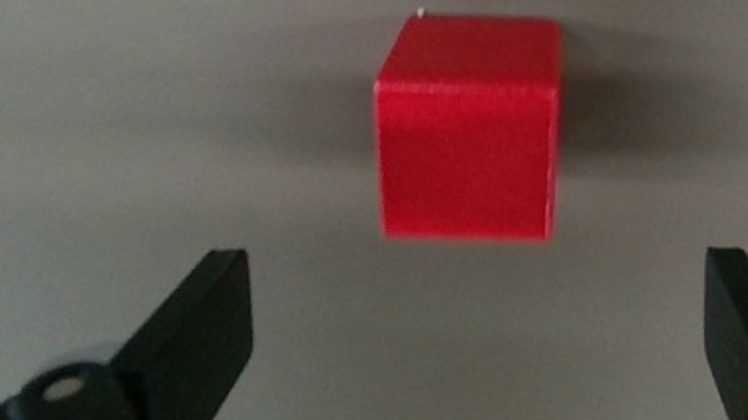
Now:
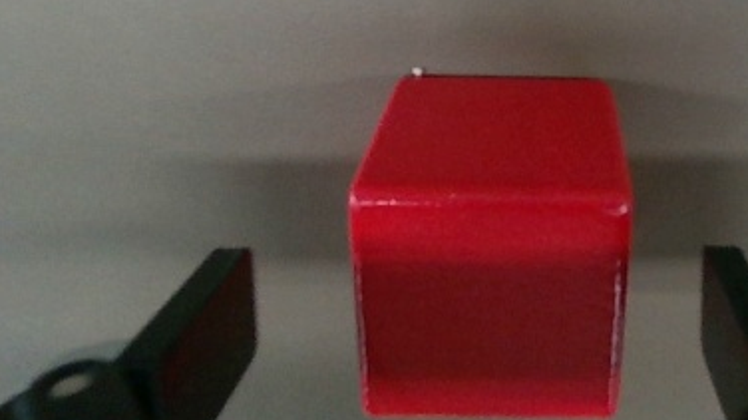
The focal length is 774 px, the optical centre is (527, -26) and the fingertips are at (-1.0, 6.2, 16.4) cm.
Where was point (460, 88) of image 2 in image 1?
[452, 22]
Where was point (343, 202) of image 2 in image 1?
[368, 92]
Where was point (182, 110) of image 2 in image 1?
[247, 38]
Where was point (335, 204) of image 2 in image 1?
[360, 107]
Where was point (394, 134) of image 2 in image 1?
[404, 48]
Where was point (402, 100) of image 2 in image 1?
[410, 30]
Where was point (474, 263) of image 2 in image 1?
[455, 130]
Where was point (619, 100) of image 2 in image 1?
[569, 34]
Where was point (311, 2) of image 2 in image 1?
out of view
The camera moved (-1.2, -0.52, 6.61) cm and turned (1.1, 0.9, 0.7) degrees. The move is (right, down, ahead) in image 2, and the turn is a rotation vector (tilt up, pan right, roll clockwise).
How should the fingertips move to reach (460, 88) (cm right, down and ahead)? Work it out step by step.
Same point in image 1: (452, 22)
Lens distortion: small
Without the rotation = (452, 22) rotated by (-1.1, -0.9, -0.7) degrees = (440, 38)
Shift in y = 38 - 88 = -50 px
Pixels from centre = 38 - (-26) = 64 px
Depth = (focal length · move down - pixels from centre · move ahead) / shift = (774 · (-0.52) - 64 · 6.61) / (-50) = (-402.48 - 423.04) / (-50) = -825.52 / (-50) = 16.5 cm
Right of the camera = (x - centre x) · depth / focal length = (460 - 527) · 16.5 / 774 = -1.4 cm
Down from the camera = (y - centre y) · depth / focal length = (88 - (-26)) · 16.5 / 774 = 2.4 cm
Offset = (right, down, depth) - fingertips = (-1.4, 2.4, 16.5) - (-1.0, 6.2, 16.4) = (-0.4, -3.8, 0.1) cm
Between the fingers? no
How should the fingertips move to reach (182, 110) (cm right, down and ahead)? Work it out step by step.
Same point in image 1: (247, 38)
Lens distortion: small
Without the rotation = (247, 38) rotated by (-1.1, -0.9, -0.7) degrees = (234, 57)
Shift in y = 57 - 110 = -53 px
Pixels from centre = 57 - (-26) = 83 px
Depth = (focal length · move down - pixels from centre · move ahead) / shift = (774 · (-0.52) - 83 · 6.61) / (-53) = (-402.48 - 548.63) / (-53) = -951.11 / (-53) = 17.9 cm
Right of the camera = (x - centre x) · depth / focal length = (182 - 527) · 17.9 / 774 = -8.0 cm
Down from the camera = (y - centre y) · depth / focal length = (110 - (-26)) · 17.9 / 774 = 3.1 cm
Offset = (right, down, depth) - fingertips = (-8.0, 3.1, 17.9) - (-1.0, 6.2, 16.4) = (-7.0, -3.1, 1.5) cm
Between the fingers? no
